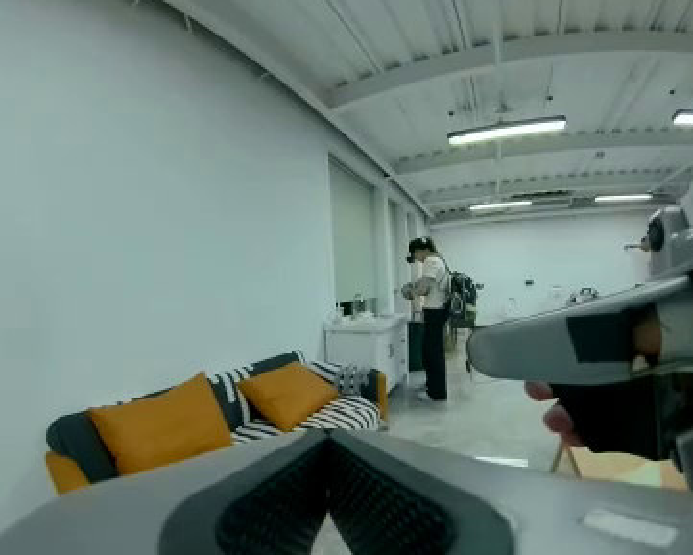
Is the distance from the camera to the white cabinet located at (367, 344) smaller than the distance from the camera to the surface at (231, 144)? no
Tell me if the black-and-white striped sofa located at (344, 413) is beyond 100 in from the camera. no
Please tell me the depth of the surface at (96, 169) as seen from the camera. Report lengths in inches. 38.4 in
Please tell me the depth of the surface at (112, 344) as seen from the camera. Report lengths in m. 0.991 m
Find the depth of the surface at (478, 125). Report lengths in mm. 3106 mm
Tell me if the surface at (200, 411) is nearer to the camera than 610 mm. no
